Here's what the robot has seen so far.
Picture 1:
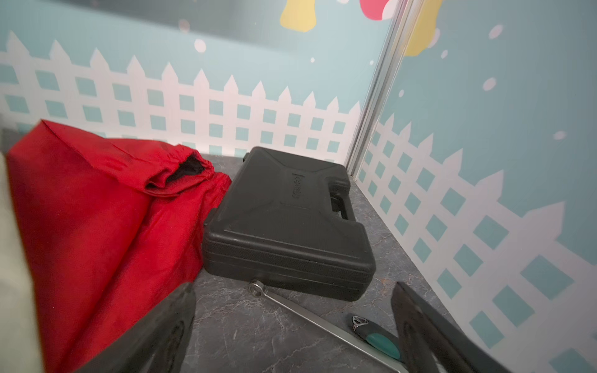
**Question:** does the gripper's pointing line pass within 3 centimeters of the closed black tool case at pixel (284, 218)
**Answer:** No.

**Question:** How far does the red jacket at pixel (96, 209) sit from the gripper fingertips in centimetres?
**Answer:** 22.9

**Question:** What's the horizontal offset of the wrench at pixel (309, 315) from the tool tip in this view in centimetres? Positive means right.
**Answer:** +1.6

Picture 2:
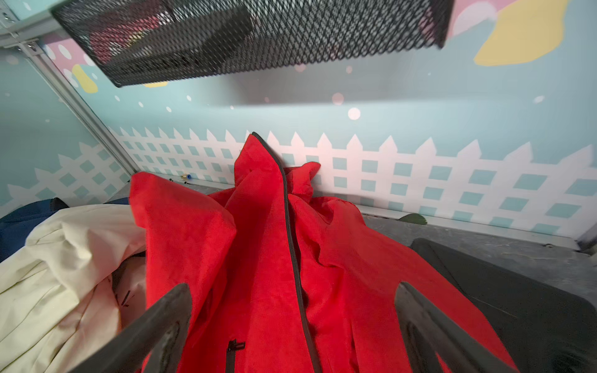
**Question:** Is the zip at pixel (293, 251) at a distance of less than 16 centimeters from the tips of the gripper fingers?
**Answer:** No.

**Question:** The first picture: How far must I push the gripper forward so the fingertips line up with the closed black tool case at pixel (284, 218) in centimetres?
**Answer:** 14.2

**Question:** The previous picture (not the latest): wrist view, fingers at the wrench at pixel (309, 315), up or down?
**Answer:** down

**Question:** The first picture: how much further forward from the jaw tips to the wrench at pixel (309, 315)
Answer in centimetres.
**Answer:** 7.6

